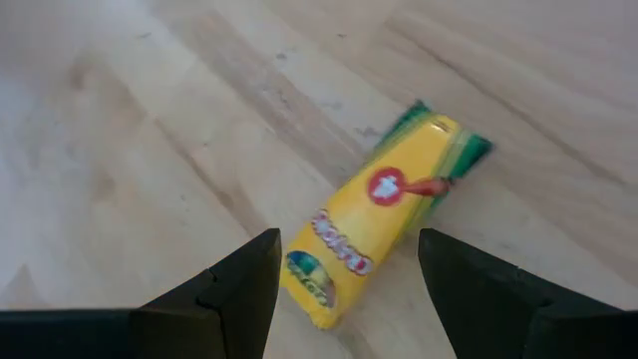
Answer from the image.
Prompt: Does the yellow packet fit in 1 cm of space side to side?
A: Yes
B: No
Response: B

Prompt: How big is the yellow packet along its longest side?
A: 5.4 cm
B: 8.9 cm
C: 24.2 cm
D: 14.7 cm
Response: B

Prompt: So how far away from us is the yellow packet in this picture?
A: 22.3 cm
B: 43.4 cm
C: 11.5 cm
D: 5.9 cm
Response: C

